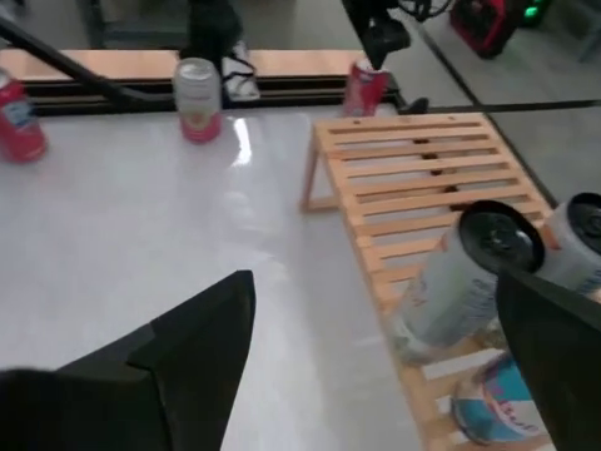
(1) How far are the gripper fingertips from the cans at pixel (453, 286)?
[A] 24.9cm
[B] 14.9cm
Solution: B
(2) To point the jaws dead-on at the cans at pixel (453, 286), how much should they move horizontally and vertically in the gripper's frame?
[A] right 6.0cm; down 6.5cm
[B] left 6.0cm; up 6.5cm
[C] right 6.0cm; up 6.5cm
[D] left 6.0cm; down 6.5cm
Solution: A
